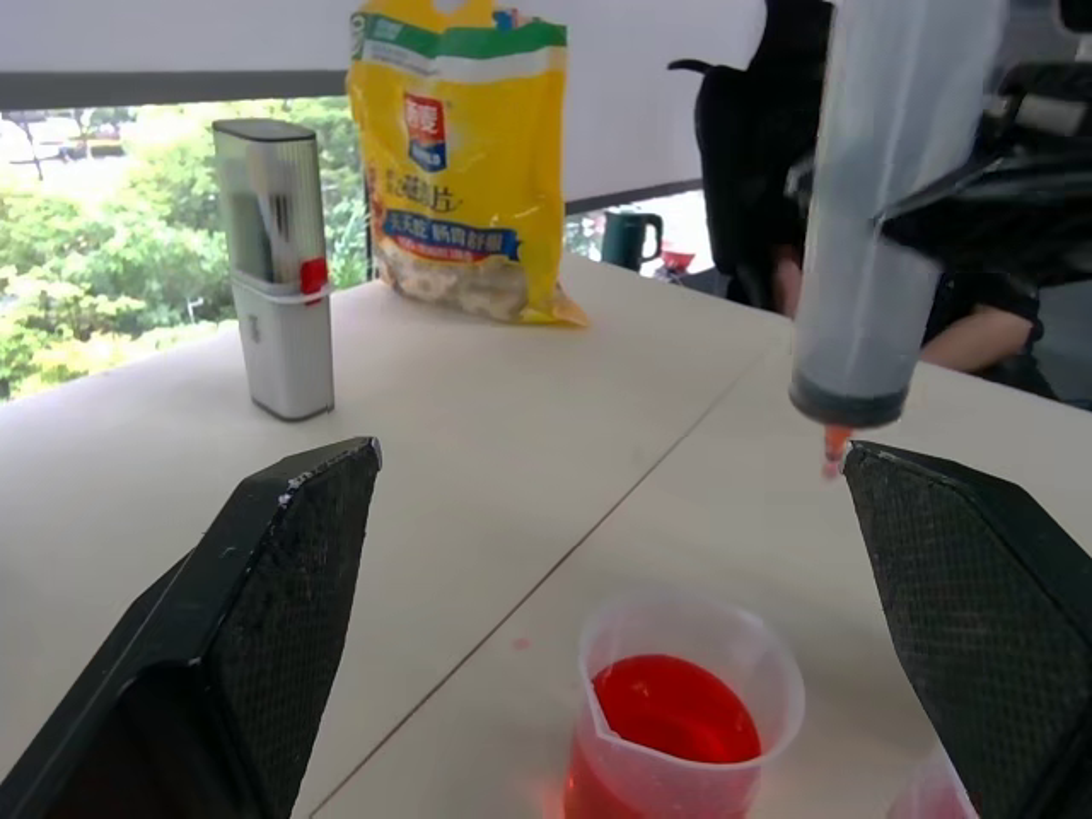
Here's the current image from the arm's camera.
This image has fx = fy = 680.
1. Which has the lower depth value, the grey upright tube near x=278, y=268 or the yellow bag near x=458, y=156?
Should be the grey upright tube.
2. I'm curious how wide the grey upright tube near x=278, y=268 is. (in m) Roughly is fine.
Maybe 0.07 m.
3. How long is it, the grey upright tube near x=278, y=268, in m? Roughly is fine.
That's around 0.20 m.
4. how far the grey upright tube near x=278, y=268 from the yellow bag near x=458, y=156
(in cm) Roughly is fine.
I get 22 cm.
